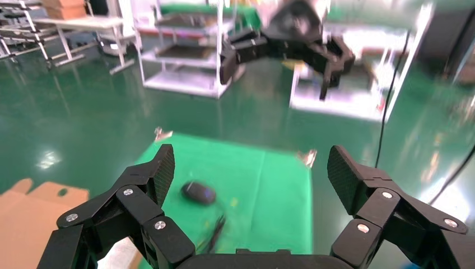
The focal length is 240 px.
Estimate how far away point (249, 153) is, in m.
0.838
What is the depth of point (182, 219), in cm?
62.3
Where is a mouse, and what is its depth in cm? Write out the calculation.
Location: (196, 191)
Endpoints: (182, 186), (215, 199)
Apparent size = √((215 - 182)² + (199 - 186)²) = 35 px
Real size ≈ 9.9 cm
Depth = focal length × real size / apparent size = 240 × 9.9 / 35 = 67.9 cm
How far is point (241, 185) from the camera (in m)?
0.722
